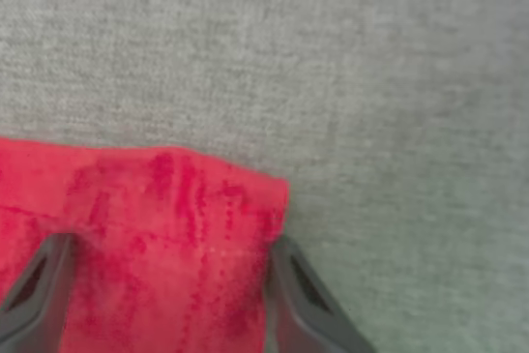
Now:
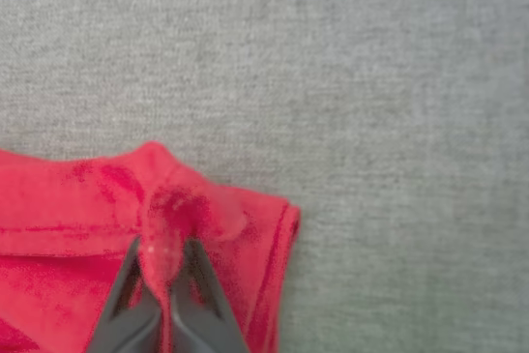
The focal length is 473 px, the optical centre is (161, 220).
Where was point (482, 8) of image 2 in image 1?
out of view
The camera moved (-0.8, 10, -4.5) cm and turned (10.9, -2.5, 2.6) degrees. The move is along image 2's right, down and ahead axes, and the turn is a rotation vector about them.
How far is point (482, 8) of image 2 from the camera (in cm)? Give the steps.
Match in image 1: out of view, so can't triangulate
Depth by eye ≈ 12.1 cm
